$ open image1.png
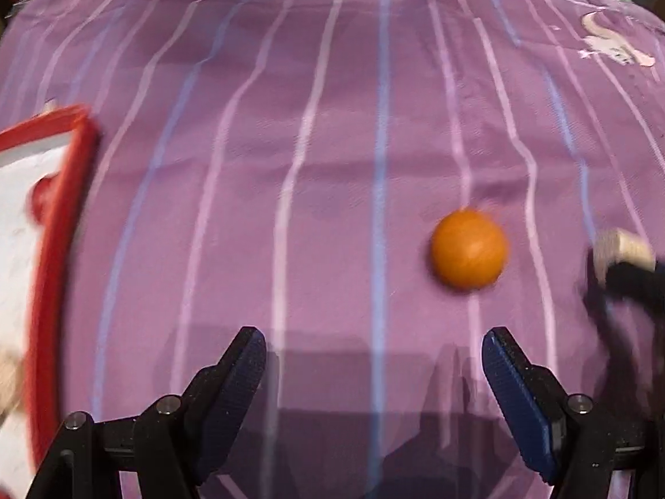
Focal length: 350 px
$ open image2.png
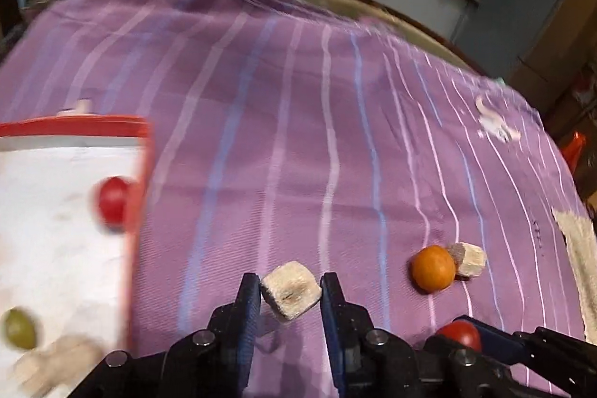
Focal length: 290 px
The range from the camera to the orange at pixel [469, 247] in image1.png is 13.9 cm.
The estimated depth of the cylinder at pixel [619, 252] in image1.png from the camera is 14.1 cm.
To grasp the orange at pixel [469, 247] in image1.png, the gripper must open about 3.4 cm.
